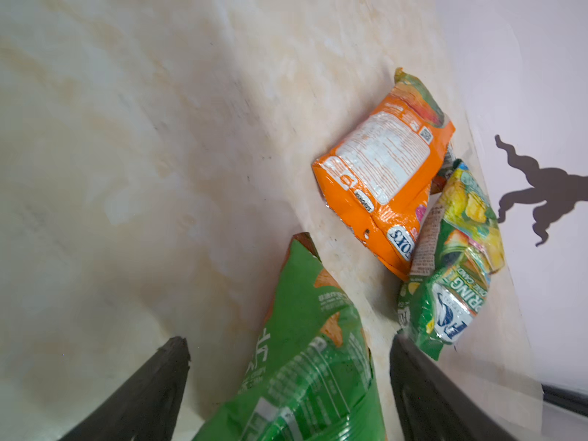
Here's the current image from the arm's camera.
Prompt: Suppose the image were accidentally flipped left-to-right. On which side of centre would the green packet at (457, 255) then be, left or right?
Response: left

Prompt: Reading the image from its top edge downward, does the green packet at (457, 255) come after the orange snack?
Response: yes

